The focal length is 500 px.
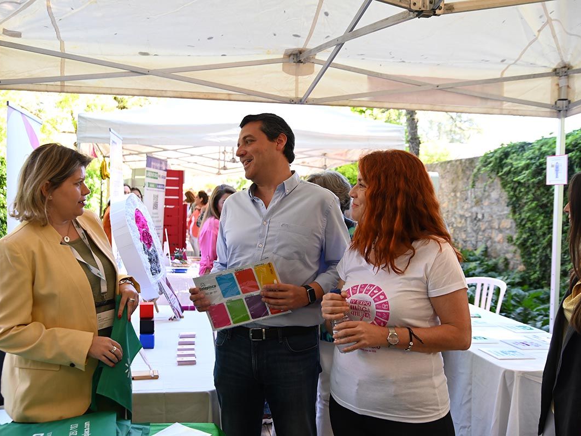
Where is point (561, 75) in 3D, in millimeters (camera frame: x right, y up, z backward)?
(2232, 1174, -4201)

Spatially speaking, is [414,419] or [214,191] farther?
[214,191]

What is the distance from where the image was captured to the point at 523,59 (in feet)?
13.0

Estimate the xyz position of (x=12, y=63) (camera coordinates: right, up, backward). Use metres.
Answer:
(-1.89, 1.05, -3.35)

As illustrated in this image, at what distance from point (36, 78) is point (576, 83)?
4229mm

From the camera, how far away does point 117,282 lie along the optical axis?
1918 millimetres

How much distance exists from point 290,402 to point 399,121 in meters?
19.4

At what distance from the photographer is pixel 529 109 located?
4.51 metres

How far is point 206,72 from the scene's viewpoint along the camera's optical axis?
394cm

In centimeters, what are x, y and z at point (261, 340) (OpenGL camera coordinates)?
(-12, -49, -200)

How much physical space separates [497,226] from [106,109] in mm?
14350

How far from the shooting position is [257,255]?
83.2 inches

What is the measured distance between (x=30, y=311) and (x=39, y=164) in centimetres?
50

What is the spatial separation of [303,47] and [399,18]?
1.35 m

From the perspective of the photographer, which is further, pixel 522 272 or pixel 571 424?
pixel 522 272

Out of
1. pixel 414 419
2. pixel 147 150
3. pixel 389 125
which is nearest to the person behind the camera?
pixel 414 419

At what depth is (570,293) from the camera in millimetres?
1963

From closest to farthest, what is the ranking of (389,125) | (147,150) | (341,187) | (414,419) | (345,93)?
(414,419), (341,187), (345,93), (389,125), (147,150)

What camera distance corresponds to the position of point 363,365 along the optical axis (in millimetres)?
1682

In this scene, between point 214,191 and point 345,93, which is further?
point 214,191

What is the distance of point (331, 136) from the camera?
5.27 metres

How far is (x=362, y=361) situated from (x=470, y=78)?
3.27 meters

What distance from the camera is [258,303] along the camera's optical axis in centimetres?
195
